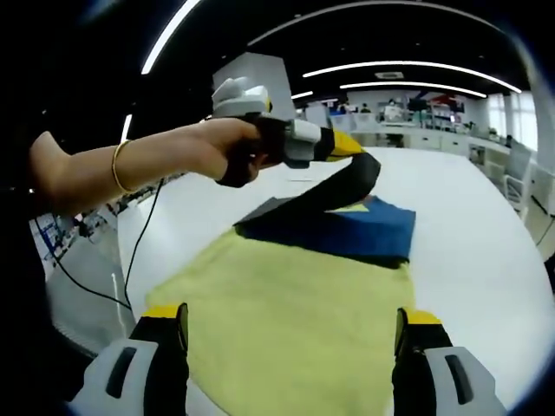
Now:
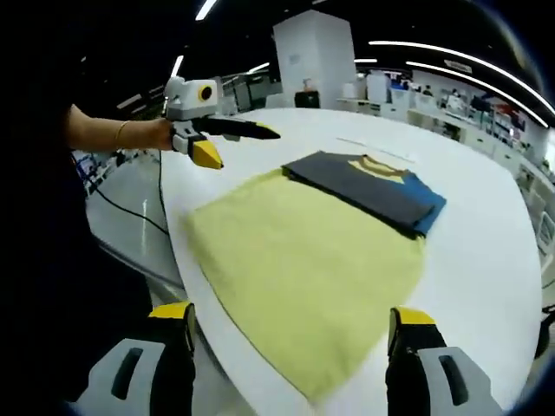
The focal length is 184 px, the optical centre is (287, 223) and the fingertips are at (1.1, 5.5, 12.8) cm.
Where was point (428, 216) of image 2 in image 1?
[403, 236]
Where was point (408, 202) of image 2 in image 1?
[379, 229]
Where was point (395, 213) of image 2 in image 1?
[368, 246]
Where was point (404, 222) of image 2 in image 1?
[380, 252]
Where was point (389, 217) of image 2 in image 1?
[363, 253]
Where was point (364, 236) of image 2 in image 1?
[342, 283]
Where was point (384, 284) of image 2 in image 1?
[378, 329]
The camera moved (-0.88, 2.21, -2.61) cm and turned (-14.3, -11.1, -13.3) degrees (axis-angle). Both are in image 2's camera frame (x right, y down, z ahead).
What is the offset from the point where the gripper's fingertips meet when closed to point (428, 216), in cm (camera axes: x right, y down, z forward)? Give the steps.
In image 1: (403, 236)
Lens distortion: too large to triangulate
Depth: about 22.9 cm
Right of the camera: about 22.4 cm
Down from the camera: about -1.2 cm
From the fingertips = (right, down, depth) - fingertips = (22.4, -1.2, 22.9) - (1.1, 5.5, 12.8) = (21.3, -6.7, 10.1) cm
Between the fingers? no
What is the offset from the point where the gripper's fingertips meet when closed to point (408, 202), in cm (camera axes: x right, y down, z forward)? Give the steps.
In image 1: (379, 229)
Lens distortion: too large to triangulate
Depth: about 26.4 cm
Right of the camera: about 20.7 cm
Down from the camera: about -3.6 cm
From the fingertips = (right, down, depth) - fingertips = (20.7, -3.6, 26.4) - (1.1, 5.5, 12.8) = (19.6, -9.1, 13.6) cm
Between the fingers? no
